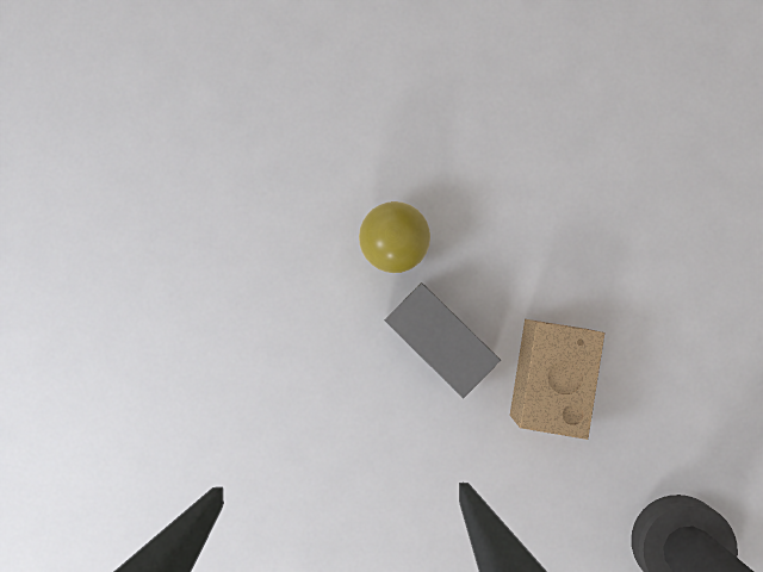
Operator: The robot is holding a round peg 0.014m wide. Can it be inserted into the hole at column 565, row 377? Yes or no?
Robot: yes
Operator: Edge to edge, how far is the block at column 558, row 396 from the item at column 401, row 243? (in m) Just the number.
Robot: 0.115
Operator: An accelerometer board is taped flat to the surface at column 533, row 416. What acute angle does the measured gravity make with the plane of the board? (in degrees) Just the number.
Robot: 90
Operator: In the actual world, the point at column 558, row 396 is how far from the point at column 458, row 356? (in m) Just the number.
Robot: 0.095
